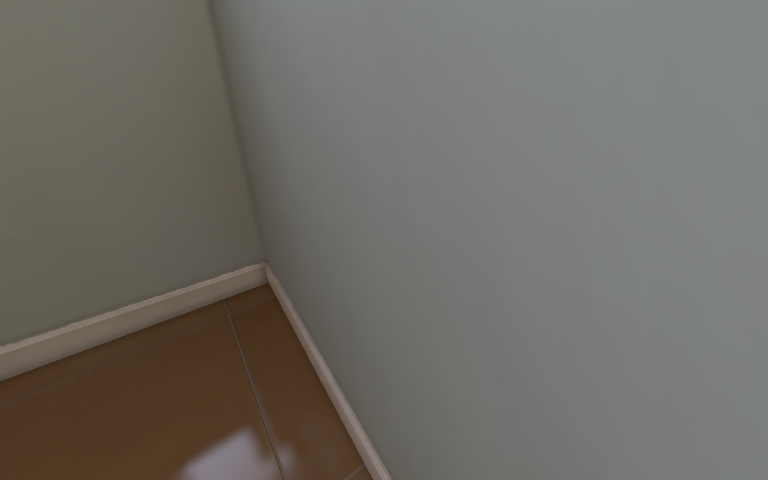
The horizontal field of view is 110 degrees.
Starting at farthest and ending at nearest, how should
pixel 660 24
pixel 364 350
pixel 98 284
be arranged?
pixel 98 284 → pixel 364 350 → pixel 660 24

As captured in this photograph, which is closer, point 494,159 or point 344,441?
point 494,159

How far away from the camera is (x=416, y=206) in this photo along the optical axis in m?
0.232

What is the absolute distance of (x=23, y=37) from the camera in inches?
18.29

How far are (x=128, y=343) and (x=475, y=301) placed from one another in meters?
1.056

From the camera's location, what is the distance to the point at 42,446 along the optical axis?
1.982 feet

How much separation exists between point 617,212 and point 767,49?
0.061 m

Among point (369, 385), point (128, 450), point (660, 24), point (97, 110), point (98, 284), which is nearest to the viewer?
point (660, 24)

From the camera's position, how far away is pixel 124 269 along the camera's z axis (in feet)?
2.436

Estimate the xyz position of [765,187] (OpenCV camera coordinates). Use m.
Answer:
(0.125, -0.017, 0.089)

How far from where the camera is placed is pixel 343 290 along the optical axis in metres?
0.440

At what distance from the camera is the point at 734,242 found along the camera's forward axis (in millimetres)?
97

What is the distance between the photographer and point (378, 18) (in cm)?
20.3

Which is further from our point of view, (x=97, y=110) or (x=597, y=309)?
(x=97, y=110)

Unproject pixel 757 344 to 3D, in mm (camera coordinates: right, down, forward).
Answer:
(138, 39, 100)

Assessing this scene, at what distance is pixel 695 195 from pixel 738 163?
0.046 ft

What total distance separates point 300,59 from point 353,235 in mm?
219

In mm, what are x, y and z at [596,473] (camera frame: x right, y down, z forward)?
(133, 146, 169)

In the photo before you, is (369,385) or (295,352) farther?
(295,352)

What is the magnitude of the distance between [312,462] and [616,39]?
2.712 ft

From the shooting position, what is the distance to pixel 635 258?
0.122 meters

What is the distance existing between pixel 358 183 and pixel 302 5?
192 millimetres

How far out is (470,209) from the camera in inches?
7.37
